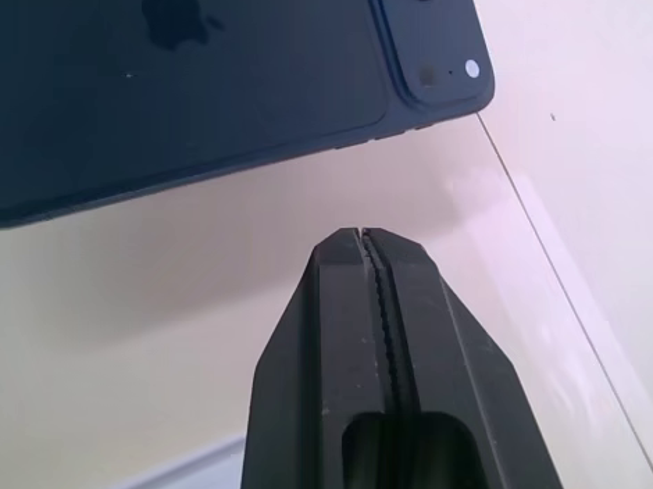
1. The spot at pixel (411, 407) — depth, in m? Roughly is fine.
0.06
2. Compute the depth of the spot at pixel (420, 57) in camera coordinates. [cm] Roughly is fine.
15
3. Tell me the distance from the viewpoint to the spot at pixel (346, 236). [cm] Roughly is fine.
9
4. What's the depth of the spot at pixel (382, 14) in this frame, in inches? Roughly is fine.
5
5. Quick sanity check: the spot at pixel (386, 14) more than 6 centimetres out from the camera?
Yes
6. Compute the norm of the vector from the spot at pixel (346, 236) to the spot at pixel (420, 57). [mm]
79
